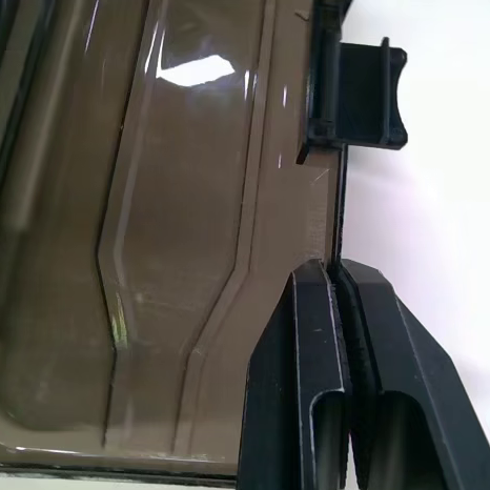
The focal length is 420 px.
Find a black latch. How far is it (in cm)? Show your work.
Position in the image: (353, 78)
Edges: (307, 82), (396, 82)
Size in the image = 396 - 307 = 89 px
Real size ≈ 2.5 cm
Distance = focal length * real size / size in the image = 420 * 2.5 / 89 = 11.8 cm
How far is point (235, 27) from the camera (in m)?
0.136
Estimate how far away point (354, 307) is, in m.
0.071
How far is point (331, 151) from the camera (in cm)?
11.2
